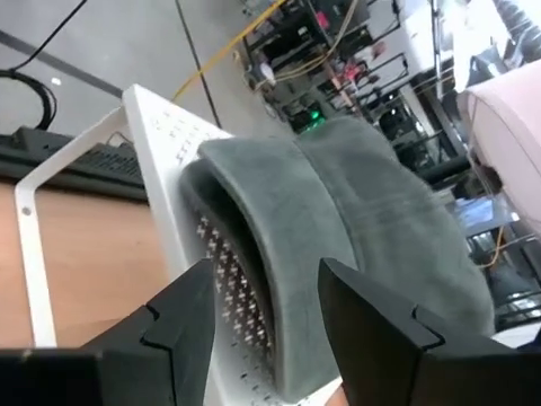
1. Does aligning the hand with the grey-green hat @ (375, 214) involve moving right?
Yes
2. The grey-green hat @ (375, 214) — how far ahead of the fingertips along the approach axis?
Roughly 0.086 m
